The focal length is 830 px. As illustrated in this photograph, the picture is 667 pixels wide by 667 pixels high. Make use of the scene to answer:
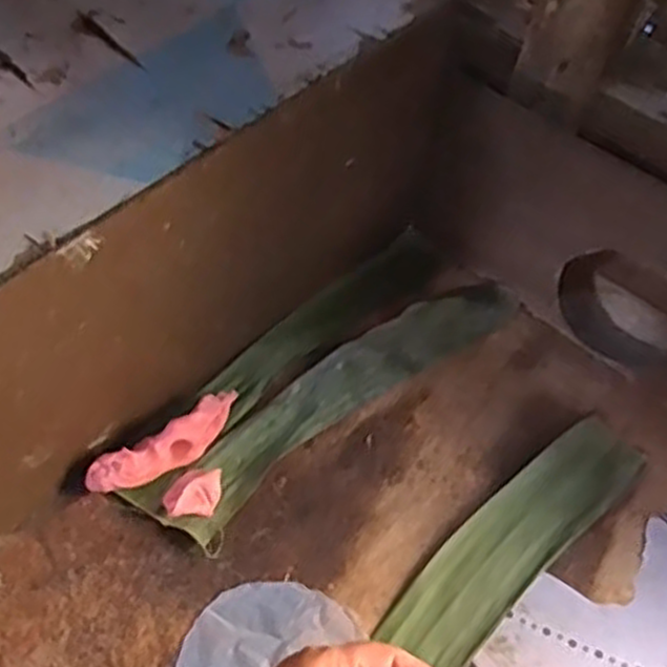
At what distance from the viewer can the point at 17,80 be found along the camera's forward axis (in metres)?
0.579

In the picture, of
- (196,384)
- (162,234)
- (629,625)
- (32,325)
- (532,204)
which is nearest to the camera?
(32,325)

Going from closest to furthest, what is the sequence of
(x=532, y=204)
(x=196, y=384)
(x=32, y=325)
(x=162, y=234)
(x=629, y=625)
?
(x=32, y=325) < (x=162, y=234) < (x=629, y=625) < (x=196, y=384) < (x=532, y=204)

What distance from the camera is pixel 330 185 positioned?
2.237ft

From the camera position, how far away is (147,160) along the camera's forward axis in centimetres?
53.1

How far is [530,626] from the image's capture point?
23.97 inches

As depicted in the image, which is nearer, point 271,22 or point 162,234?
point 162,234

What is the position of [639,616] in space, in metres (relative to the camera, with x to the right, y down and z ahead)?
(0.225, 0.210, 0.624)

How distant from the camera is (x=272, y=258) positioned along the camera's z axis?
0.682 meters

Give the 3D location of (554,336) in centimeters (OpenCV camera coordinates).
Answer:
(19.6, 0.5, 77.5)

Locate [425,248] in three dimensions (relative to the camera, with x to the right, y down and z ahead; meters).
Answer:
(0.087, -0.080, 0.823)

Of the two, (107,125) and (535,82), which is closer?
(107,125)

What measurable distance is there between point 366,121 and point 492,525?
0.329 m

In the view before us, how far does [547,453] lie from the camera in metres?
0.689

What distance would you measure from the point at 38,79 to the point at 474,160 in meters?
0.385

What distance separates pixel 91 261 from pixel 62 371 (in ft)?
0.291

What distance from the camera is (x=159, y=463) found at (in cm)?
63.6

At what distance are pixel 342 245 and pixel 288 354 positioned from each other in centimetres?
11.2

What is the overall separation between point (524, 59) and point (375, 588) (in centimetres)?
44.2

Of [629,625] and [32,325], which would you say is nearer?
[32,325]

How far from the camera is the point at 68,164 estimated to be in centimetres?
52.8

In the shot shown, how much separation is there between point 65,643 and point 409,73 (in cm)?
50.0

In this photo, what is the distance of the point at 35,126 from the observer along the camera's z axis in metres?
0.549
